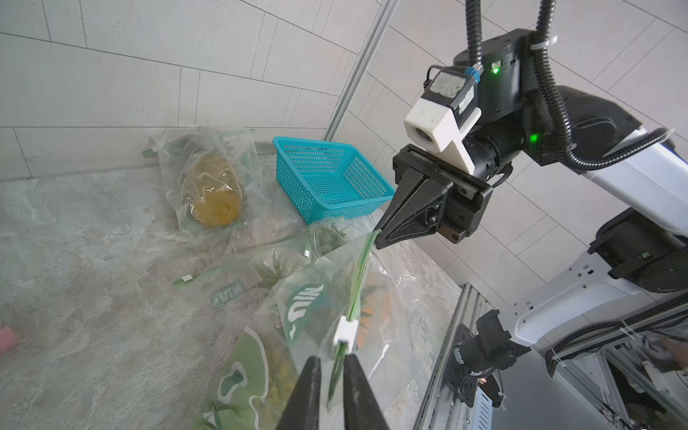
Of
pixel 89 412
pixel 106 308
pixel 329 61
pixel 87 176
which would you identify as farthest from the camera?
pixel 329 61

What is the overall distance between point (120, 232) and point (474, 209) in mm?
512

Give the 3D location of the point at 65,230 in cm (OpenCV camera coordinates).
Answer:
(-40.1, 0.6, 35.8)

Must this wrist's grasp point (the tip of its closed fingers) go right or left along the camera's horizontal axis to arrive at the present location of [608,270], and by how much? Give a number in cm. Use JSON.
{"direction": "right", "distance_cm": 40.1}

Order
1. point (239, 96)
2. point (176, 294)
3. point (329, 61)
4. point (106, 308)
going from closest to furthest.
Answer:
point (106, 308) < point (176, 294) < point (239, 96) < point (329, 61)

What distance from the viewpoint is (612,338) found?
612 millimetres

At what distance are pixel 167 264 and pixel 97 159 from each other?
0.258m

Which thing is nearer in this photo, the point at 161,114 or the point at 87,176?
the point at 87,176

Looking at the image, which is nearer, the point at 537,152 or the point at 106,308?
the point at 537,152

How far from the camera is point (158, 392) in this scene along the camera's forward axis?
0.963ft

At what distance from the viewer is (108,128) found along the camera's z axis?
1.441 ft

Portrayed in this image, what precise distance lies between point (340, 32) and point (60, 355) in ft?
2.687

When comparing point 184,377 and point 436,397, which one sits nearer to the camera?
point 184,377

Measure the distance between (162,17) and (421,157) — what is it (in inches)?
18.56

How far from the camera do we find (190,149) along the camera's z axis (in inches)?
19.02

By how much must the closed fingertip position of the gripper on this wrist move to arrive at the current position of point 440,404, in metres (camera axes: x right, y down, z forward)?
(0.207, 0.274, 0.369)

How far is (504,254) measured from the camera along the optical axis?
2.444ft

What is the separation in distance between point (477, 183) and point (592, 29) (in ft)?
2.045

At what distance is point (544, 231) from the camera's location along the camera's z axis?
26.54 inches

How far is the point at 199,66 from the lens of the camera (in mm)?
479

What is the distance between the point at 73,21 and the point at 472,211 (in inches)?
22.41

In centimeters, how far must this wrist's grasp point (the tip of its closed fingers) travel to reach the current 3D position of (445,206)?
20.6

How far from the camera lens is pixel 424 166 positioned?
0.834 feet

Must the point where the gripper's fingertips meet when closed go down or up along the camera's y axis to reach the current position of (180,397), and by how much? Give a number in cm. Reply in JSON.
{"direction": "down", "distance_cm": 15.1}

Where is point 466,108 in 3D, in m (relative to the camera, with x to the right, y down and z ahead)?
(0.105, -0.087, 0.191)

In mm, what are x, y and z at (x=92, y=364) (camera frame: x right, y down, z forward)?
(-285, 153, 282)

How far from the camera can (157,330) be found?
33.3cm
